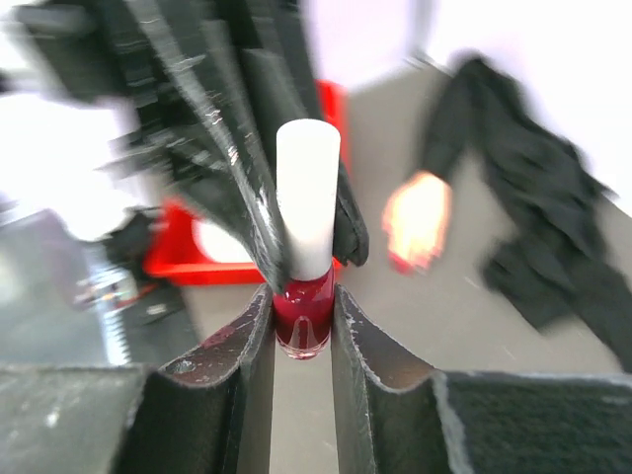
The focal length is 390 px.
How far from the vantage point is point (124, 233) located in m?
0.537

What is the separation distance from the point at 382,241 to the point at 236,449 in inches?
23.68

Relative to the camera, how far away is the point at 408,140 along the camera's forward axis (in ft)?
2.557

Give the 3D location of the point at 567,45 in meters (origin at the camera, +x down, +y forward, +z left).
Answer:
(-0.327, 0.644, -0.423)

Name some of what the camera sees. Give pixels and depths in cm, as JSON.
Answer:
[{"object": "small red polish bottle", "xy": [303, 318], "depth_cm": 11.9}, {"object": "white cap", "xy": [307, 197], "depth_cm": 9.5}]

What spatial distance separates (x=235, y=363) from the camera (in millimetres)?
78

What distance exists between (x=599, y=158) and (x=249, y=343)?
31.37 inches

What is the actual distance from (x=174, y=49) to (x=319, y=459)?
499mm

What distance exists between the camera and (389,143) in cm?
77.9

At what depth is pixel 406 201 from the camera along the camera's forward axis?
2.135 feet

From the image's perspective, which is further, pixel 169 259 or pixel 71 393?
pixel 169 259

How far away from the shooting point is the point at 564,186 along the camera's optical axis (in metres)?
0.591

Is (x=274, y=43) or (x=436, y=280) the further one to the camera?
(x=436, y=280)

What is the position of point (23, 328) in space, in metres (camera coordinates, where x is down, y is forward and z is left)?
(0.143, 0.621, 0.475)

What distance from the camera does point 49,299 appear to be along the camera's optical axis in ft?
2.125

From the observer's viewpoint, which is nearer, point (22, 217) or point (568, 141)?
point (568, 141)

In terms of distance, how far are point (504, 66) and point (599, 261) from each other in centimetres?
44.8

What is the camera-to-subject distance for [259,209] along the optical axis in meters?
0.102
